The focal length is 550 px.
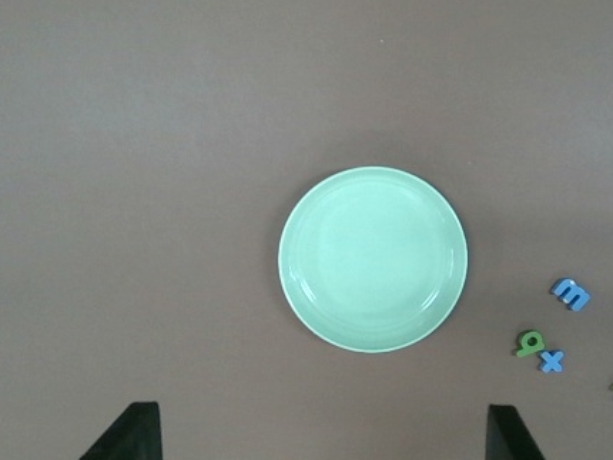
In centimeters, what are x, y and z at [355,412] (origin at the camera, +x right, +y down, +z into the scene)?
(5.7, 20.8, 62.9)

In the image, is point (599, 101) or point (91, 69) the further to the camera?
point (91, 69)

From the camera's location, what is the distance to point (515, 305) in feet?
1.968

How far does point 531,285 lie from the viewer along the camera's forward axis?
0.596 metres

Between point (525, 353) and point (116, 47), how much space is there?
55.4 cm

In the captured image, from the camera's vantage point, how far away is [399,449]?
24.82 inches

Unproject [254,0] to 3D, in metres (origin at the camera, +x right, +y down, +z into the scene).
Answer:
(-0.053, -0.240, 0.581)

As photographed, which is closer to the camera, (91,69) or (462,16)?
(462,16)

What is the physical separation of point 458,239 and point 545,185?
0.383 feet

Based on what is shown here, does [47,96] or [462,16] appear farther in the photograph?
[47,96]

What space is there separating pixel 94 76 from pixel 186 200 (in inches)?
6.32

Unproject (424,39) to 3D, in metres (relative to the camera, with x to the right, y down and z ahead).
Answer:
(0.125, -0.202, 0.572)

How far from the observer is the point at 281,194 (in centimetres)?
60.5

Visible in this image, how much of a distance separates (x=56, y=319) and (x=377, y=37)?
469mm

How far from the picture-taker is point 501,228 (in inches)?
23.26

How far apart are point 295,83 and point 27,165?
0.302 m

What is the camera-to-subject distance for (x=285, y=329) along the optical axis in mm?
623

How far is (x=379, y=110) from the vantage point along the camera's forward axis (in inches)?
23.04

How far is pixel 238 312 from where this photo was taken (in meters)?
0.625

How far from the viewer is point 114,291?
0.632 meters

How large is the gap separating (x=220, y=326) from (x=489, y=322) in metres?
0.302
